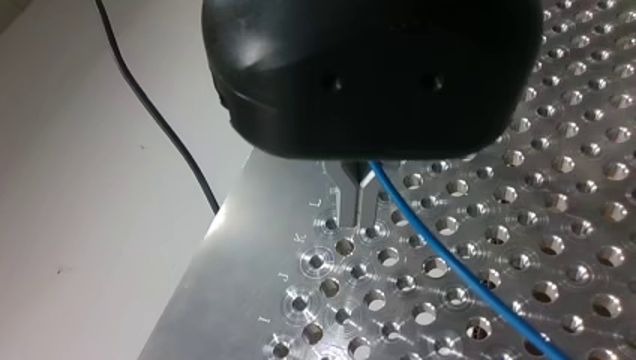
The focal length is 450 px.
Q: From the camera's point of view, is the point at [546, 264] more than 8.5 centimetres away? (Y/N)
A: Y
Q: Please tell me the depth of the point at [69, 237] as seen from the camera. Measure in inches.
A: 42.5
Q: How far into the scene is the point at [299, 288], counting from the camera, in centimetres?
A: 19.8
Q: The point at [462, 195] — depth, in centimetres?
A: 20.3
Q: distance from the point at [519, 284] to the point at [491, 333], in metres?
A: 0.023
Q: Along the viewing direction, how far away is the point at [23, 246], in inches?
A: 43.5
